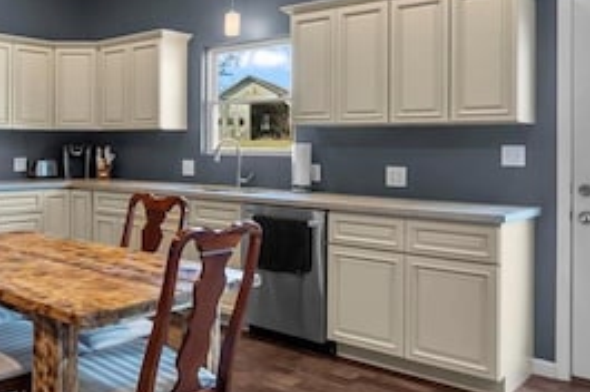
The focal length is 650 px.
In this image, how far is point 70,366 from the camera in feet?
6.43

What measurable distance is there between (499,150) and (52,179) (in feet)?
11.9

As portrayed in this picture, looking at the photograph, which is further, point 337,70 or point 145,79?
point 145,79

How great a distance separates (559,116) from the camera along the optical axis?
3.76m

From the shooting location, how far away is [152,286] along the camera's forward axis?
213 cm

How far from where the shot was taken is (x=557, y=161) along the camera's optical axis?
380 centimetres

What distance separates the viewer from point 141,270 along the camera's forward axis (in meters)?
2.38

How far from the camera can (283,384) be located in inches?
139

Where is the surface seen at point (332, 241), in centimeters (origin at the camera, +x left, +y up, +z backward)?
(-19, -25, -392)

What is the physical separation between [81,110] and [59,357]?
3.92m

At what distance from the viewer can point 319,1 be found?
4214mm

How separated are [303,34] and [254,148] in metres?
1.08

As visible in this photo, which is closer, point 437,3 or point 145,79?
point 437,3

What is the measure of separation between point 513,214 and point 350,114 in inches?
42.4

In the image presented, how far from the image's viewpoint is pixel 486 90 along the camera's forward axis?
3664 mm

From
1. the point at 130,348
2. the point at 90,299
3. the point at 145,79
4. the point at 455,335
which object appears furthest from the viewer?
the point at 145,79

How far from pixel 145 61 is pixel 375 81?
207 cm

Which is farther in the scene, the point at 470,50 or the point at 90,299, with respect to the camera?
the point at 470,50

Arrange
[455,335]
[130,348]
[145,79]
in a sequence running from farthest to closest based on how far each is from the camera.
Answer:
[145,79] → [455,335] → [130,348]

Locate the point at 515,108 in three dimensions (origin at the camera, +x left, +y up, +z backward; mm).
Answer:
(-1102, 472, -3613)

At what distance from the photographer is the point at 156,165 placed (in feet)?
18.2

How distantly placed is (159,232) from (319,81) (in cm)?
161

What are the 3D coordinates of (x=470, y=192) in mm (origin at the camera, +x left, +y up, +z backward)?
(-979, 38, -4053)
